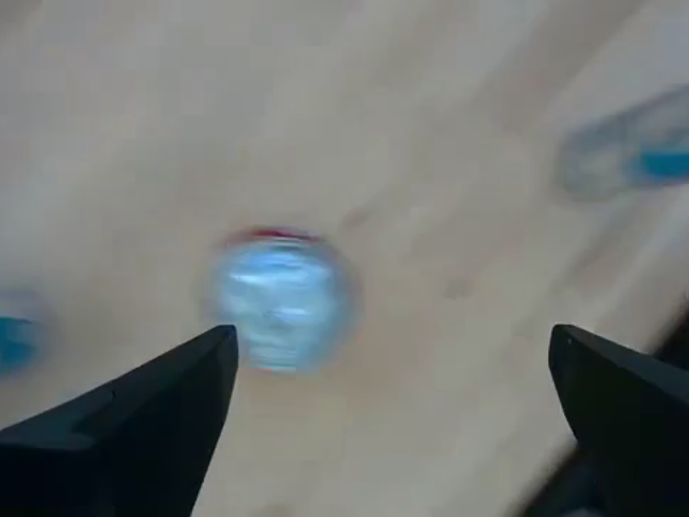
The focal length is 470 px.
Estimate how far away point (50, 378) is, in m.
0.295
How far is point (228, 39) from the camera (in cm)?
30.5
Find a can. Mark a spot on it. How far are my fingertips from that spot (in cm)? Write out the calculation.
Where the fingertips would meet: pixel (388, 344), depth ≈ 11.0 cm
Can: pixel (282, 292), depth ≈ 31.2 cm
Ahead = object depth − fingertip depth = 31.2 − 11.0 = 20.2 cm
Right of the fingertips ≈ -5.3 cm
Down from the fingertips ≈ 0.0 cm
Distance = √(ahead² + right² + down²) = √(20.2² + (-5.3)² + 0.0²) = 20.9 cm
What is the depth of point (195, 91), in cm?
30.2
